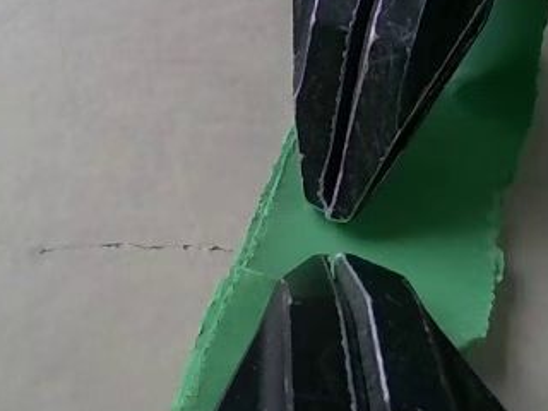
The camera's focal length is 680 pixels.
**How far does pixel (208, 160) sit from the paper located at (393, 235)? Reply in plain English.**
roughly 3.7 cm

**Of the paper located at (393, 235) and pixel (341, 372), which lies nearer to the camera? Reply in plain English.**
Pixel (341, 372), by the look of it.

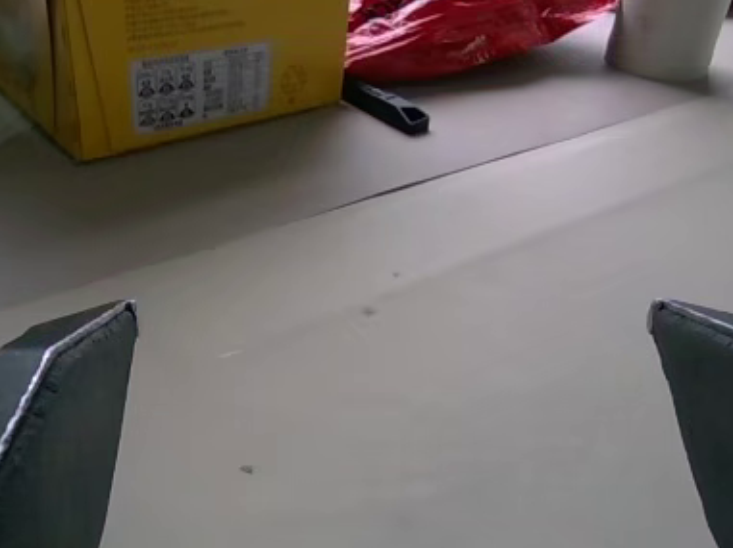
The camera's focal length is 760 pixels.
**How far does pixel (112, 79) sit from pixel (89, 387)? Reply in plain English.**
roughly 25.9 cm

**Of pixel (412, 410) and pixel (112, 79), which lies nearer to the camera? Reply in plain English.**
Pixel (412, 410), by the look of it.

